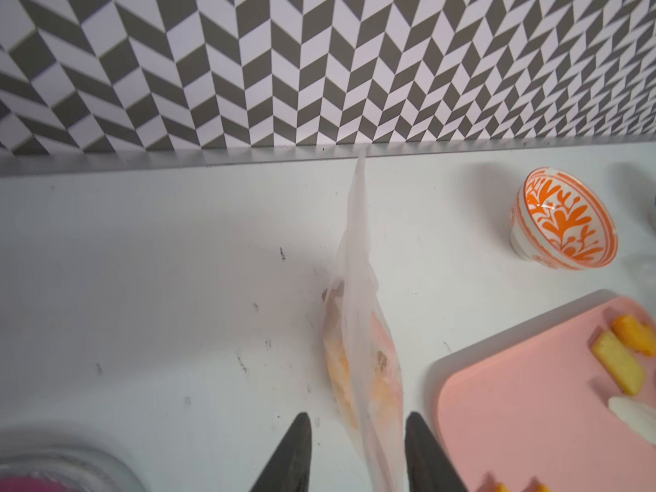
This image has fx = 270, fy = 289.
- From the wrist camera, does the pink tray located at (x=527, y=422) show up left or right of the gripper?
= right
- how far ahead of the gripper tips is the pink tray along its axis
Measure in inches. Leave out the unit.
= 3.9
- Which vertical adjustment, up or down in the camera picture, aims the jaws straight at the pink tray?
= down
